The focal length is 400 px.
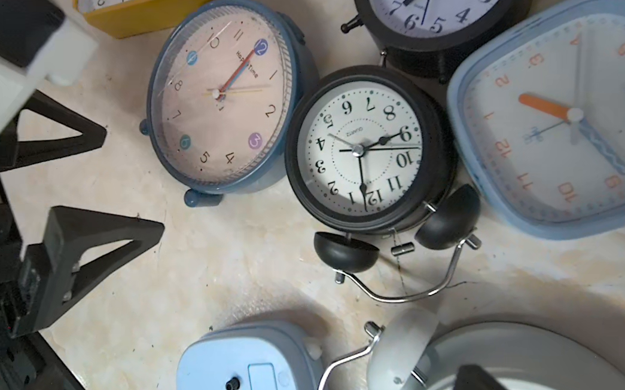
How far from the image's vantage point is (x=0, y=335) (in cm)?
38.3

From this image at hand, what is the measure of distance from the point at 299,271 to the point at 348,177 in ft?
0.27

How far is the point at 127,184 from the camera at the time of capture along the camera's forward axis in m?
0.34

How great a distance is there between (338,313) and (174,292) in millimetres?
132

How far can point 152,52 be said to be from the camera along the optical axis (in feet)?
1.10

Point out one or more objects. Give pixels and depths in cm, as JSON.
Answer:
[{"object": "black twin-bell clock", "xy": [368, 149], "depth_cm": 21.7}]

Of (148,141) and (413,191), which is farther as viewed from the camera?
(148,141)

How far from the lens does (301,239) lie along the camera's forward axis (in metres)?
0.27

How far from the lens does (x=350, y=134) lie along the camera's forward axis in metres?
0.22

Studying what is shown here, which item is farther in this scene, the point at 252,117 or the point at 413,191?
the point at 252,117

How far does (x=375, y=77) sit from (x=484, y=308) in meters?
0.13

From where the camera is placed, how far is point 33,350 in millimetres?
368

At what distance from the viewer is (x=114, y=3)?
324 millimetres

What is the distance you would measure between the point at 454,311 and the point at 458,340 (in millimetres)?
21

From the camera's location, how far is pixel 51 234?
0.18 m

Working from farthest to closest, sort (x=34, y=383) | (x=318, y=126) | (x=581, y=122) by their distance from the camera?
(x=318, y=126) > (x=581, y=122) > (x=34, y=383)

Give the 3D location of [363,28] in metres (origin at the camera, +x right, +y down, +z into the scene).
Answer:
(0.032, -0.102, 0.264)

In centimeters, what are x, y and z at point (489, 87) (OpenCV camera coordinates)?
(8.5, -5.0, 20.8)
